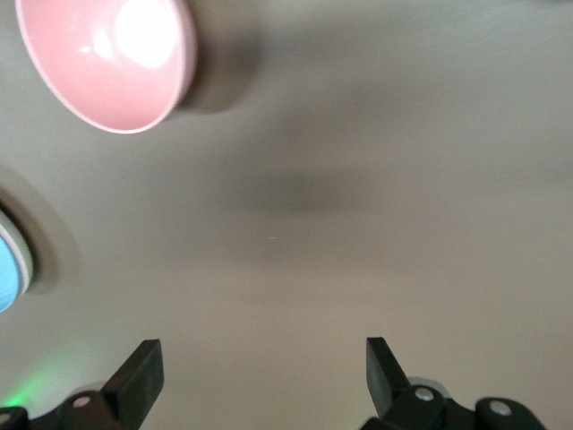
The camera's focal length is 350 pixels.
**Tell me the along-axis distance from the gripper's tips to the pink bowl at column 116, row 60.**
about 6.1 inches

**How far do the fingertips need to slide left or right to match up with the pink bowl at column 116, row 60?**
left by 5.4 inches

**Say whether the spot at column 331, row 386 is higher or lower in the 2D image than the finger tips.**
lower

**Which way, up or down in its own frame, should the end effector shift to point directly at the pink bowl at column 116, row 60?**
up

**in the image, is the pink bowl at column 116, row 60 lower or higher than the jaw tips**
higher

